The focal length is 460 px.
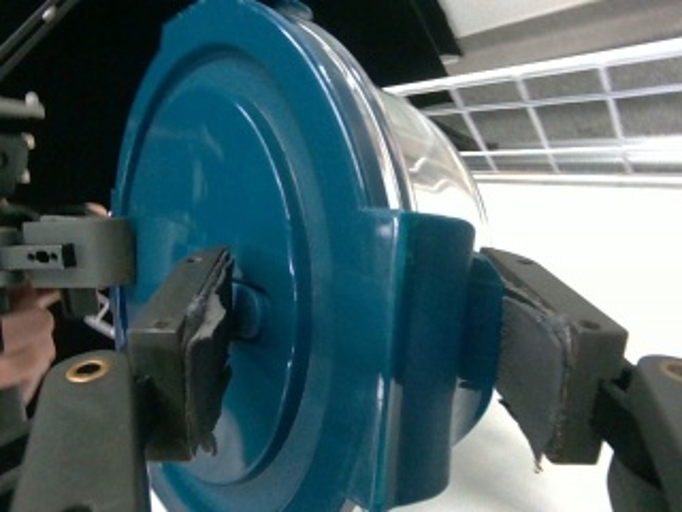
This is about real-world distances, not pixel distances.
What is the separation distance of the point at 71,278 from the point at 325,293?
119 millimetres

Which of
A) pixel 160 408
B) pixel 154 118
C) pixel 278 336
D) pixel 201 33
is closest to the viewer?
pixel 160 408

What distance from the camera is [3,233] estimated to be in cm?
15.2

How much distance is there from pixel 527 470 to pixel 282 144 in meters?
0.300

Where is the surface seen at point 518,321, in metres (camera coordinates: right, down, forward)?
(0.029, 0.011, 0.079)

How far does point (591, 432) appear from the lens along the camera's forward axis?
0.226 ft

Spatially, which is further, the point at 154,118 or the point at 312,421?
the point at 154,118

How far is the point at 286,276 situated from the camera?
84 mm

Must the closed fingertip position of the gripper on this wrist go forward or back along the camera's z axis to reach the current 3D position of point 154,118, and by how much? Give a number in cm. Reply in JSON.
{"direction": "forward", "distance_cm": 4.1}

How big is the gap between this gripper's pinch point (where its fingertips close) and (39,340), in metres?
0.168

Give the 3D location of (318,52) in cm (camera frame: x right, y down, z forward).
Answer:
(-0.4, -3.6, 8.1)

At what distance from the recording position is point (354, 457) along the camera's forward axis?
76 millimetres

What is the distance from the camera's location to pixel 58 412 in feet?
0.170

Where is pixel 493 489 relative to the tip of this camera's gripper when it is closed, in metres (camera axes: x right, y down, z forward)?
(0.098, 0.148, 0.197)

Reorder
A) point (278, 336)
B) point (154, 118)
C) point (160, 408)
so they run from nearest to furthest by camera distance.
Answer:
point (160, 408) < point (278, 336) < point (154, 118)

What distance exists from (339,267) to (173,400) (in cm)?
3.2

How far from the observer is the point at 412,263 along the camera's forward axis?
0.067m

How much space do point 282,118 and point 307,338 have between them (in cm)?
4.2

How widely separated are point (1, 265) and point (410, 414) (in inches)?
6.02

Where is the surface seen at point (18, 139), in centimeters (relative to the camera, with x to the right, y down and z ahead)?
(-14.5, -5.2, 19.9)

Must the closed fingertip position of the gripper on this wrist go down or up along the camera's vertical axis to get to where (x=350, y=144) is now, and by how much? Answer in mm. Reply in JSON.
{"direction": "up", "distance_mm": 24}

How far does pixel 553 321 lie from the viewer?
0.233 feet

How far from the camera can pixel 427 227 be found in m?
0.068

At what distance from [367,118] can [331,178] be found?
0.012m

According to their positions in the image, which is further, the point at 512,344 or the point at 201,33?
the point at 201,33

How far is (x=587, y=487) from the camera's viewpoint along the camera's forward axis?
0.930 ft
